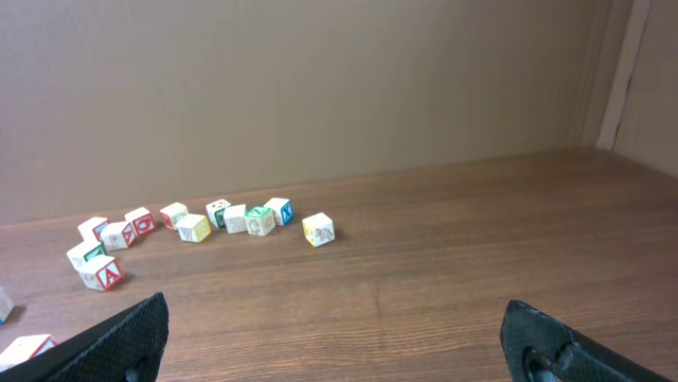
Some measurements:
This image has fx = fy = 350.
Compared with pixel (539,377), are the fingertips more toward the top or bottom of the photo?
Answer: top
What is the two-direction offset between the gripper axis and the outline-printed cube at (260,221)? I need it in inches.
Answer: 4.3 in left; 6.6 in down
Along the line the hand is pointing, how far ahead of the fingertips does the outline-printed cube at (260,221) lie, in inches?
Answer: 13.7 in
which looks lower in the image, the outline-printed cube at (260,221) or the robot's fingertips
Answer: the robot's fingertips
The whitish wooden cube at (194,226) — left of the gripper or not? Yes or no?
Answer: yes
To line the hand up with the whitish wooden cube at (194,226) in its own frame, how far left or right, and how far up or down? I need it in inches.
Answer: 7.9 in left; 6.9 in down
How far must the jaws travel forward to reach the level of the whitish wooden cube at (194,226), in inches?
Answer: 13.6 in
